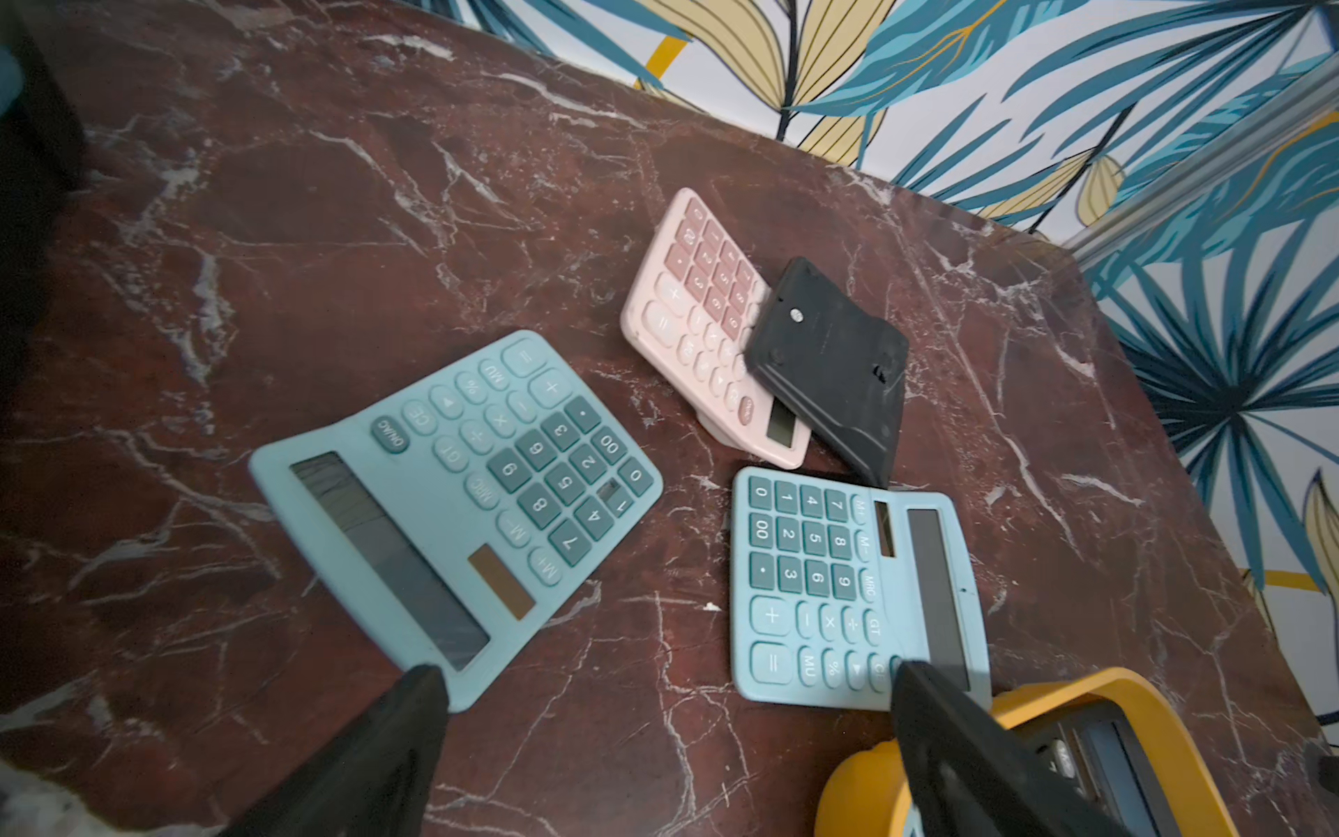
Query: If the photo were rotated 90 degrees counterclockwise, would the outer blue calculator near <453, 503> appear above or below the pink calculator near <699, 294>?
Result: below
Query: If the image were mirrored left to right before planning, on which side, right or left, would the outer blue calculator near <453, 503> appear?
Result: right
